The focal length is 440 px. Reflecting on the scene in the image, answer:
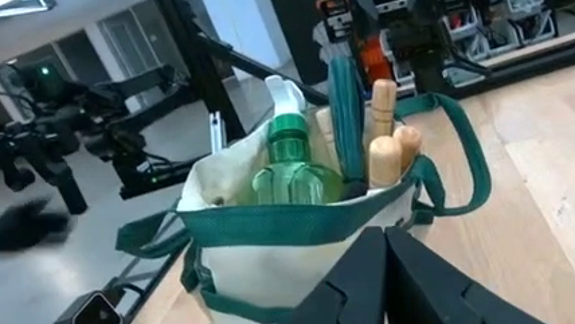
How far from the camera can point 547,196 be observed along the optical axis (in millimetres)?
367

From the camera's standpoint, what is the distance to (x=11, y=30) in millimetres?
4872

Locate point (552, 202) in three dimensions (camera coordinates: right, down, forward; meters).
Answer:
(0.236, 0.036, 0.359)

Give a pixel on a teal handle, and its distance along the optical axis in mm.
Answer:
(478, 167), 283 mm

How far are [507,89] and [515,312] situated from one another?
0.674 meters

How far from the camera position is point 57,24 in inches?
194.05

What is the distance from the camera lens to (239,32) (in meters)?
5.027

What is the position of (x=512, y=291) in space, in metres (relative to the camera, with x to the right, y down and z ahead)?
(0.162, 0.093, 0.292)

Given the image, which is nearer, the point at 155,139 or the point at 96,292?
the point at 96,292

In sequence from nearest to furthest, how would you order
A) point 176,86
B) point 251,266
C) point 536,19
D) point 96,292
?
point 251,266, point 96,292, point 176,86, point 536,19

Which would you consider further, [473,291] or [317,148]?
[317,148]

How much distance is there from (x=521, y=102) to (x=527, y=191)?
243mm

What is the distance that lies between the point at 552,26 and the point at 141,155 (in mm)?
2133

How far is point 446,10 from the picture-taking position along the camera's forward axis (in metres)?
0.518

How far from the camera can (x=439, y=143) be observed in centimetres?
56.5

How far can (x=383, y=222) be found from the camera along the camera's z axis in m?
0.219

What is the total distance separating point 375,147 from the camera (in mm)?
228

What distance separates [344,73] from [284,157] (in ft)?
0.256
